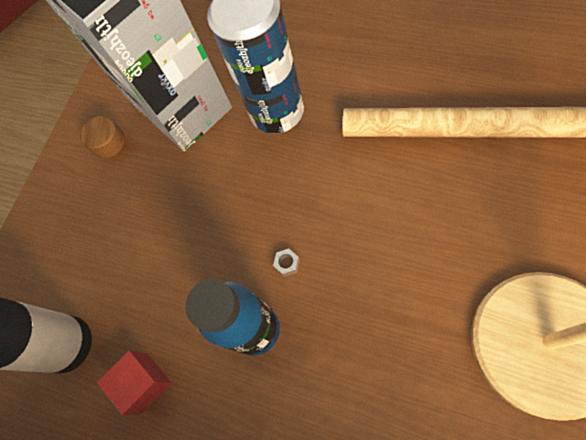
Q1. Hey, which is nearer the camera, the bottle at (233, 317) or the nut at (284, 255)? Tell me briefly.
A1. The bottle.

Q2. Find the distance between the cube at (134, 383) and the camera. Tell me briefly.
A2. 349 mm, roughly.

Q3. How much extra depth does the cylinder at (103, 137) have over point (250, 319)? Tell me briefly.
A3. Something like 148 mm.

